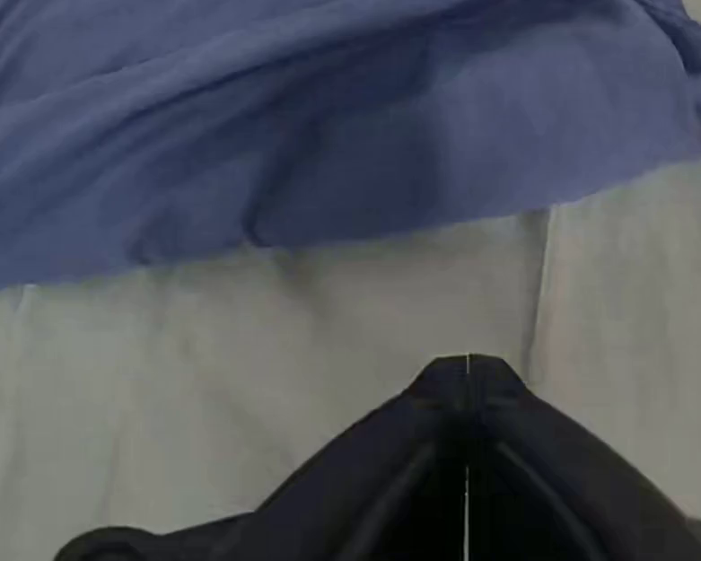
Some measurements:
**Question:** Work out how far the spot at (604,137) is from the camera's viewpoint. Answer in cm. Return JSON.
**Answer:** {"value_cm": 14.0}

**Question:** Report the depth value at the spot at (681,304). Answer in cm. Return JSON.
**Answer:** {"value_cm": 12.4}

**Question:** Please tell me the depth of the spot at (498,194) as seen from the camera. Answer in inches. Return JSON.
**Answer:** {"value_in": 6.0}

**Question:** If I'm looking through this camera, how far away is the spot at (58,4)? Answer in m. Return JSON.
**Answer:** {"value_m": 0.292}

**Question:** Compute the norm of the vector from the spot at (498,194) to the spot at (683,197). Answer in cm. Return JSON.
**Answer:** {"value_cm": 5.9}

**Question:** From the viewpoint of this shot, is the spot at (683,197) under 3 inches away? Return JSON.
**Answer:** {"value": false}

